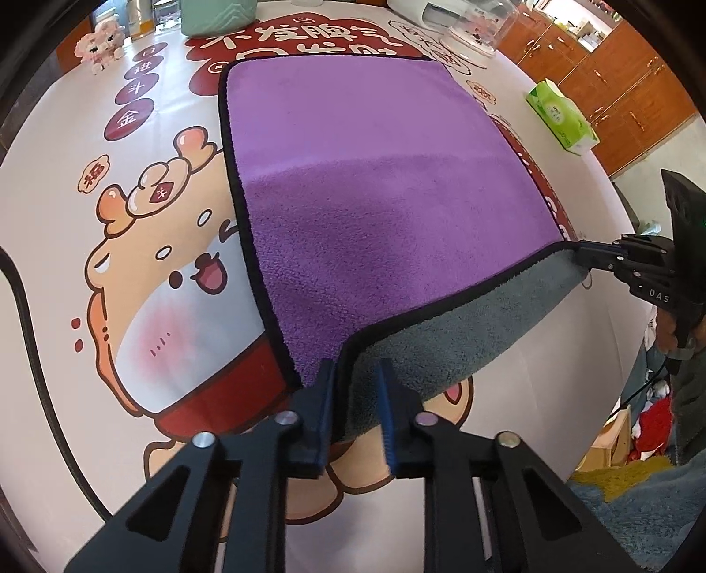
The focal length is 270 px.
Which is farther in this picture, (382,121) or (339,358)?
(382,121)

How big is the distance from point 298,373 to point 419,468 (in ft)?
0.263

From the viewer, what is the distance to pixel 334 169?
0.164 metres

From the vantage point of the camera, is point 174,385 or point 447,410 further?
point 447,410

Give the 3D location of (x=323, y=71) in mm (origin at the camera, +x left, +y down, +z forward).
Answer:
(27, -223, 196)

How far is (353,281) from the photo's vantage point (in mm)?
147

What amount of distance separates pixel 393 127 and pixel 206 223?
163 millimetres

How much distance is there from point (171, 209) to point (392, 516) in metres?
0.231

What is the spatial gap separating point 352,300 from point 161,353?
108 mm

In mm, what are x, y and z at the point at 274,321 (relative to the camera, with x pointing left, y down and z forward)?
(39, 11, 133)

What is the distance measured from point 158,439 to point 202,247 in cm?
11.1

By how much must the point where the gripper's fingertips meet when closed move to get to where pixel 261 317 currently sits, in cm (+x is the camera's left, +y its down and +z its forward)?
(4.5, -2.5, 0.2)

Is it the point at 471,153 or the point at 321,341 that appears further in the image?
the point at 471,153

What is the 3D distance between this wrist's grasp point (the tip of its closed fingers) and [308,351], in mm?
23

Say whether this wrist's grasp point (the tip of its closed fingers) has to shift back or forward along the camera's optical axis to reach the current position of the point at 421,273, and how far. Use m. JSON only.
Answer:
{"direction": "forward", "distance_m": 0.028}

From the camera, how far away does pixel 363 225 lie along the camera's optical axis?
0.158 meters

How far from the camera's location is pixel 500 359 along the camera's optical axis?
16.4 cm

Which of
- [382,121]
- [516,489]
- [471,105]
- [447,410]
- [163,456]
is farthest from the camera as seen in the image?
[471,105]

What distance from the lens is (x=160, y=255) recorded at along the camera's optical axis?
0.422 feet

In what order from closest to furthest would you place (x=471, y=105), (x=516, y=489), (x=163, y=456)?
1. (x=516, y=489)
2. (x=163, y=456)
3. (x=471, y=105)

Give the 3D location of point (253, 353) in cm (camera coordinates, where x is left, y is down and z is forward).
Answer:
(4.9, 2.8, 13.0)

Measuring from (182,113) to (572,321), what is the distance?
40.1 cm

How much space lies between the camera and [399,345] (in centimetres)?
13.3

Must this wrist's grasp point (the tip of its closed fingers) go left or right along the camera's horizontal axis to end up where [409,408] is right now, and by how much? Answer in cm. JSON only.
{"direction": "right", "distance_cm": 2.0}

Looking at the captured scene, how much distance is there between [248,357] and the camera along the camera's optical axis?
129 millimetres

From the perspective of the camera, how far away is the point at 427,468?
0.205 ft

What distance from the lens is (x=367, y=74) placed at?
0.209 m
